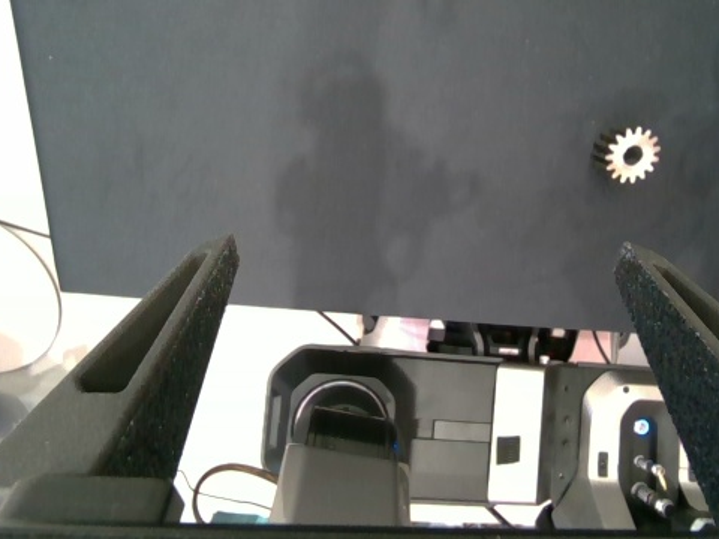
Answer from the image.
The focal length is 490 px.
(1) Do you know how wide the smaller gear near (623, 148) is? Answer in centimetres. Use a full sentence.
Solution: Side to side, the width of the smaller gear near (623, 148) is about 4 centimetres.
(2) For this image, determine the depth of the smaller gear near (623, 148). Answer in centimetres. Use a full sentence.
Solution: Looking through the camera, the smaller gear near (623, 148) is about 36 centimetres away.
